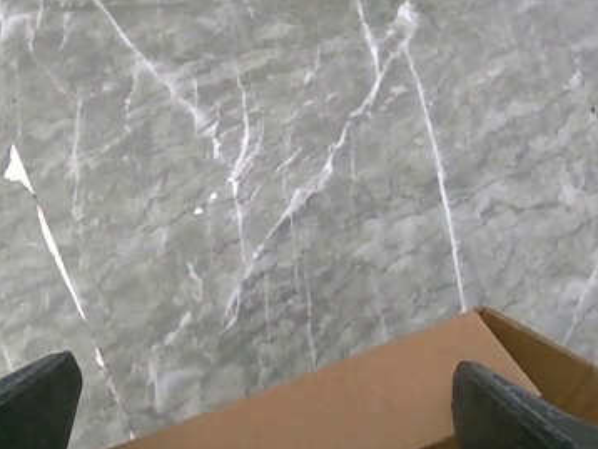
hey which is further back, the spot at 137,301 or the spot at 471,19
the spot at 471,19
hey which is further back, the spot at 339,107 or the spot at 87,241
the spot at 339,107
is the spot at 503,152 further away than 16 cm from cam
yes
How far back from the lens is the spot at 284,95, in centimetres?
35.7 cm
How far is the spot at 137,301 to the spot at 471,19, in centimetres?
25.6 cm
